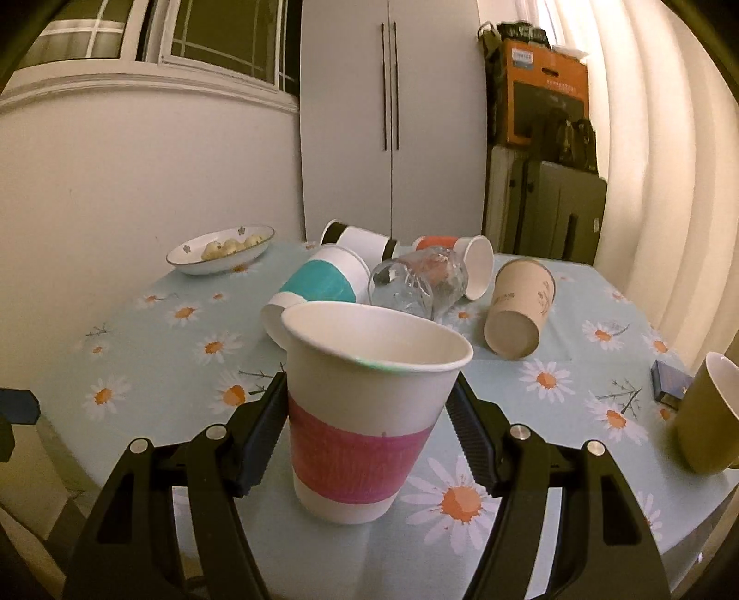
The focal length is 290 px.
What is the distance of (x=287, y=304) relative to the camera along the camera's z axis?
0.21 meters

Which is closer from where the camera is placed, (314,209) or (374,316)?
(374,316)

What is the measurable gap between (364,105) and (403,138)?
27.7 cm

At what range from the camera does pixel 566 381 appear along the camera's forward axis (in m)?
0.19

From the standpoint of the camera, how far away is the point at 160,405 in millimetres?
176

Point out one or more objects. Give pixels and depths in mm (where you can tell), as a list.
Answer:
- olive mug [707,416]
- tan cup [522,305]: 208 mm
- black-banded cup [356,238]: 347 mm
- teal-banded cup [319,286]: 231 mm
- pink band [355,467]
- orange-banded cup [480,267]: 311 mm

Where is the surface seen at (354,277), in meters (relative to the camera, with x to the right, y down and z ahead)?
(-0.010, -0.026, 0.256)

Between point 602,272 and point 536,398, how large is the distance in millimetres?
1081

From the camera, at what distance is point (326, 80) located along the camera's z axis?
3.808 feet

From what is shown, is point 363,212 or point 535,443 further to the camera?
point 363,212

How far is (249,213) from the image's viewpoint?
3.596 feet

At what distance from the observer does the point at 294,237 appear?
5.182 feet

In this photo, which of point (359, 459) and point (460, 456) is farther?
point (460, 456)

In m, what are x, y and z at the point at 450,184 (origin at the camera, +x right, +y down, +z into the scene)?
(0.444, -0.640, 1.346)

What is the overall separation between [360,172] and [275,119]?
539 mm

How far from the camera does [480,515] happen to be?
0.11m

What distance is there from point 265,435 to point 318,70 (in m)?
1.71

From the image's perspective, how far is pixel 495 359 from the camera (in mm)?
228
